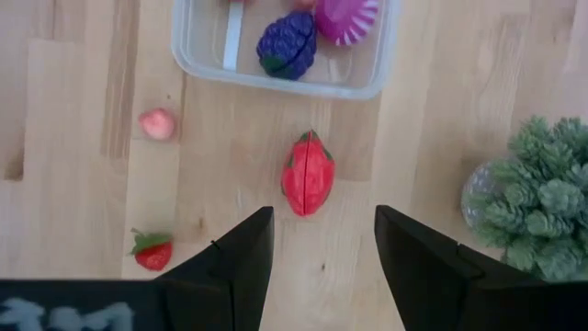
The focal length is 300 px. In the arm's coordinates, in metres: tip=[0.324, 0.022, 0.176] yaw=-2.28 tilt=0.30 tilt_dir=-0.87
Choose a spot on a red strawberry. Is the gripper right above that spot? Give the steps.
Red strawberry: pixel (309, 166)
Spot straight below the gripper: (300, 178)
Gap right in the picture ≈ 0.007 m
Gap up in the picture ≈ 0.010 m
Picture right, in the arm's axes = (cos(yaw), sin(yaw)) = (cos(-2.28), sin(-2.28)) = (-0.651, -0.759)
Picture up, in the arm's axes = (-sin(yaw), cos(yaw)) = (0.759, -0.651)
Move = gap right × picture right + gap up × picture up = 0.007 × (-0.651, -0.759) + 0.010 × (0.759, -0.651) = (0.003, -0.012) m
Goal = tip + move = (0.324, 0.022) + (0.003, -0.012) = (0.327, 0.010) m
Distance to move = √(0.003² + (-0.012)²) = 0.012 m
Lined up (within 0.02 m)? 0.012 < 0.02, so yes
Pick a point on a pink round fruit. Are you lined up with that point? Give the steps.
Pink round fruit: pixel (344, 17)
Spot straight below the gripper: (300, 178)
Gap right in the picture ≈ 0.033 m
Gap up in the picture ≈ 0.131 m
Picture right, in the arm's axes = (cos(yaw), sin(yaw)) = (cos(-2.28), sin(-2.28)) = (-0.651, -0.759)
Picture up, in the arm's axes = (-sin(yaw), cos(yaw)) = (0.759, -0.651)
Move = gap right × picture right + gap up × picture up = 0.033 × (-0.651, -0.759) + 0.131 × (0.759, -0.651) = (0.078, -0.110) m
Goal = tip + move = (0.324, 0.022) + (0.078, -0.110) = (0.402, -0.088) m
Distance to move = √(0.078² + (-0.110)²) = 0.135 m
Lined up (within 0.02 m)? 0.135 ≥ 0.02, so no
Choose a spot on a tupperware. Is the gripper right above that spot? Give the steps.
Tupperware: pixel (219, 26)
Spot straight below the gripper: (300, 178)
Gap right in the picture ≈ -0.075 m
Gap up in the picture ≈ 0.138 m
Picture right, in the arm's axes = (cos(yaw), sin(yaw)) = (cos(-2.28), sin(-2.28)) = (-0.651, -0.759)
Picture up, in the arm's axes = (-sin(yaw), cos(yaw)) = (0.759, -0.651)
Move = gap right × picture right + gap up × picture up = -0.075 × (-0.651, -0.759) + 0.138 × (0.759, -0.651) = (0.154, -0.033) m
Goal = tip + move = (0.324, 0.022) + (0.154, -0.033) = (0.478, -0.011) m
Distance to move = √(0.154² + (-0.033)²) = 0.157 m
Lined up (within 0.02 m)? 0.157 ≥ 0.02, so no
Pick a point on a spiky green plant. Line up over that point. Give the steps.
Spiky green plant: pixel (531, 223)
Spot straight below the gripper: (300, 178)
Gap right in the picture ≈ 0.156 m
Gap up in the picture ≈ -0.025 m
Picture right, in the arm's axes = (cos(yaw), sin(yaw)) = (cos(-2.28), sin(-2.28)) = (-0.651, -0.759)
Picture up, in the arm's axes = (-sin(yaw), cos(yaw)) = (0.759, -0.651)
Move = gap right × picture right + gap up × picture up = 0.156 × (-0.651, -0.759) + (-0.025) × (0.759, -0.651) = (-0.121, -0.102) m
Goal = tip + move = (0.324, 0.022) + (-0.121, -0.102) = (0.203, -0.080) m
Distance to move = √((-0.121)² + (-0.102)²) = 0.158 m
Lined up already (within 0.02 m)? 0.158 ≥ 0.02, so no
